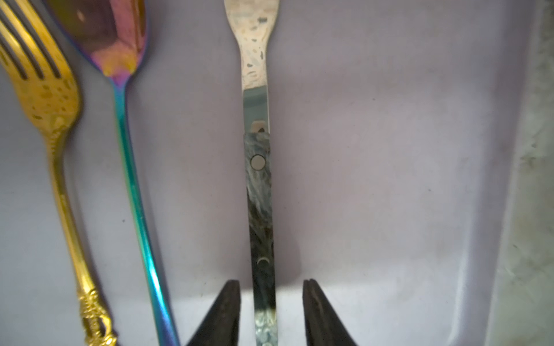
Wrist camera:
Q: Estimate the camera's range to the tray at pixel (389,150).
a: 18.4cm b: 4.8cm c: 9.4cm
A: c: 9.4cm
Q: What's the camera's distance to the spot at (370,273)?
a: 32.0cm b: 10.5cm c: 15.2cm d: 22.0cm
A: b: 10.5cm
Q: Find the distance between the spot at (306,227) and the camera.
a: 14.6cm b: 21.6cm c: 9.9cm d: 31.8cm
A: c: 9.9cm
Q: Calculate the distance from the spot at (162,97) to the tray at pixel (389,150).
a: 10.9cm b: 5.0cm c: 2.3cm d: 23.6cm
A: a: 10.9cm
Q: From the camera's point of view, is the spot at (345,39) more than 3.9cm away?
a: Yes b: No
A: a: Yes
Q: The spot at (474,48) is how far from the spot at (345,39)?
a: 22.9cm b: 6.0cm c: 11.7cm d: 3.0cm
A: b: 6.0cm
